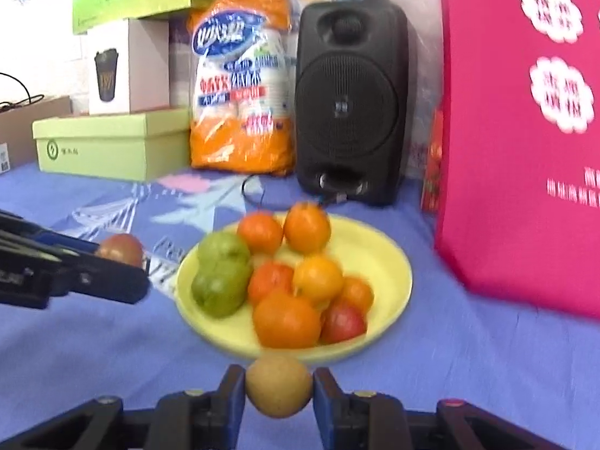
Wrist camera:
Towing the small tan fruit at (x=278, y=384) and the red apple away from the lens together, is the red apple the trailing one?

No.

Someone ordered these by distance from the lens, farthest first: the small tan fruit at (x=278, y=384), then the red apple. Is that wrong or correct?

Wrong.

